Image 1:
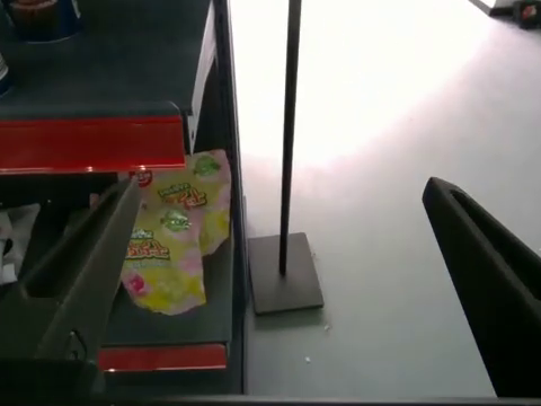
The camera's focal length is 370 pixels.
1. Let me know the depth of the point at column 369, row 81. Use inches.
That's 81.2in.
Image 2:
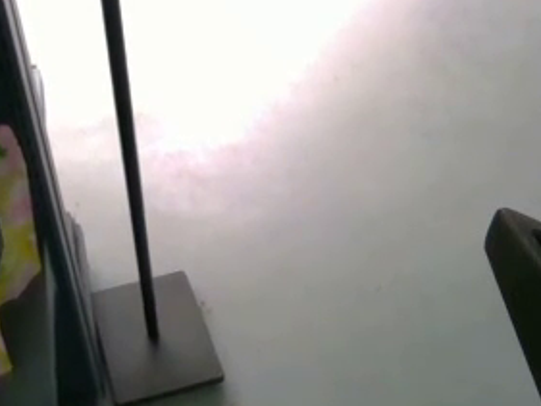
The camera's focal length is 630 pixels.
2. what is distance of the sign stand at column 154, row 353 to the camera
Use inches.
It's about 48.1in away.
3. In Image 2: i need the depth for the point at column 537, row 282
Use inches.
The camera is 4.2in from the point at column 537, row 282.
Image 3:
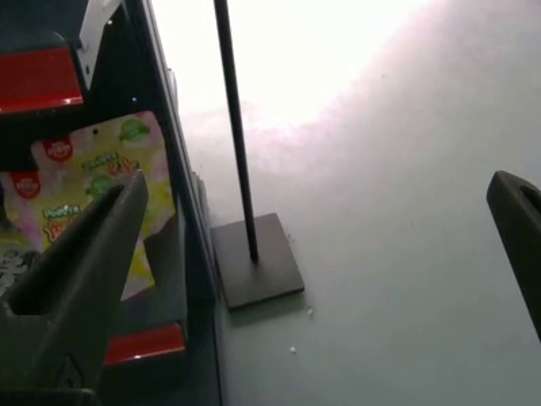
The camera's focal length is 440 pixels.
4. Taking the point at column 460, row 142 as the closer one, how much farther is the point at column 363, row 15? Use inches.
22.2in.
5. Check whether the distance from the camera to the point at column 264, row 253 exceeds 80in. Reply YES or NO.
NO
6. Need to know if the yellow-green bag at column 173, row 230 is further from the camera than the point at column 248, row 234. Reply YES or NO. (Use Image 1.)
NO
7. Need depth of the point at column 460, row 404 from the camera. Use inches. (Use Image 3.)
That's 44.2in.
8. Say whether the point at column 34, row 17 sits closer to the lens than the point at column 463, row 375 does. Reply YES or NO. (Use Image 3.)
YES
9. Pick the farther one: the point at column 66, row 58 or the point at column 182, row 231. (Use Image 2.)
It would be the point at column 66, row 58.
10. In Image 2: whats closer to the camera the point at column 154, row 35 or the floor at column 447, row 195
The floor at column 447, row 195 is nearer the lens.
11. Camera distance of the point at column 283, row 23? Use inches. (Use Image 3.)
Roughly 88.3in from the viewpoint.
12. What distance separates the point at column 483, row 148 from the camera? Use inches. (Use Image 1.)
Depth: 71.0in.
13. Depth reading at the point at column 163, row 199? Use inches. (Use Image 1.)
I'd estimate 21.8in.
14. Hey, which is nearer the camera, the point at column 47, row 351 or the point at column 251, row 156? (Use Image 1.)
The point at column 47, row 351.
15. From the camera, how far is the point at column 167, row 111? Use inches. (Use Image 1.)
Roughly 10.5in from the viewpoint.
